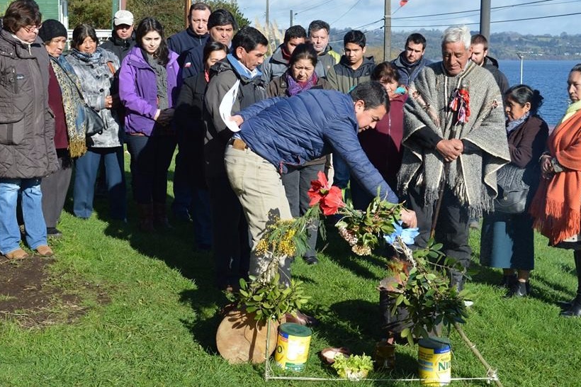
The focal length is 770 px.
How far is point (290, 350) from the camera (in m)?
4.914
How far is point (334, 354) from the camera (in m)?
5.152
